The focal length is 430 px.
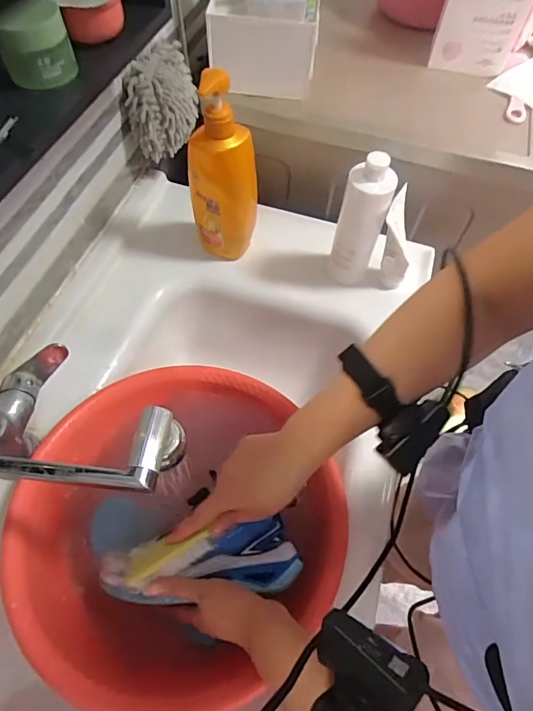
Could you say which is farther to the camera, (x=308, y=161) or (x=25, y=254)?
(x=308, y=161)

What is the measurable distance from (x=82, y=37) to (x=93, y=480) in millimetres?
430

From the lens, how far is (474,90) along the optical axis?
728 millimetres

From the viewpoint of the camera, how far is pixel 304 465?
0.389 meters

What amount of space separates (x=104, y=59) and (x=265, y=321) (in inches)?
15.09

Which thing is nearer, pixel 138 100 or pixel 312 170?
pixel 138 100

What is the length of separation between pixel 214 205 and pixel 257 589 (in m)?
0.461

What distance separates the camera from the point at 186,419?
582 mm

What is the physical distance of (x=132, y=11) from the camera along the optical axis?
0.475 meters

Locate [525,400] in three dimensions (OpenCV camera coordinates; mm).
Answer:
(159, 27, 273)

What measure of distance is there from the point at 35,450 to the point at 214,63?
59.7cm

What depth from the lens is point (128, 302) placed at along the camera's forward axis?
24.66 inches

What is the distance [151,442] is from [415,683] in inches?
9.62

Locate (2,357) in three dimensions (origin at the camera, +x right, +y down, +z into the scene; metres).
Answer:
(-0.330, 0.002, 0.533)

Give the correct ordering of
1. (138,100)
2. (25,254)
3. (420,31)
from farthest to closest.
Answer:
(420,31) > (138,100) > (25,254)

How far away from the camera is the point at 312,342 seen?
2.179 feet

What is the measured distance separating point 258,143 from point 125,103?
8.57 inches

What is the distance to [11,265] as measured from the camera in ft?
1.661

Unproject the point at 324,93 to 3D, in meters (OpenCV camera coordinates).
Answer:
(0.095, -0.435, 0.708)

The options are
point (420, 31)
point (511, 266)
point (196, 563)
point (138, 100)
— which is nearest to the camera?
point (511, 266)

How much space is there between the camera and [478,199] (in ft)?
2.301

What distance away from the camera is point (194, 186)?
572 millimetres
